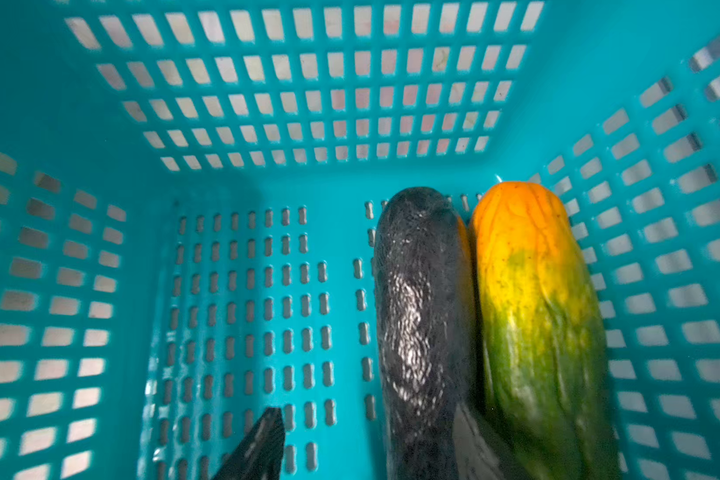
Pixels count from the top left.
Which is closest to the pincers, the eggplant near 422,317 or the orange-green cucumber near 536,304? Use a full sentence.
Out of the eggplant near 422,317 and the orange-green cucumber near 536,304, the TCP is closer to the eggplant.
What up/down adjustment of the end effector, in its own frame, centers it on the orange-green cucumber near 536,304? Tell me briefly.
Move the gripper 1.0 inches up.
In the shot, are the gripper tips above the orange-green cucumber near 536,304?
No.
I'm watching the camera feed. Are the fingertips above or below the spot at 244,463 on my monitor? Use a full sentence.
In the shot, the fingertips are above the spot at 244,463.
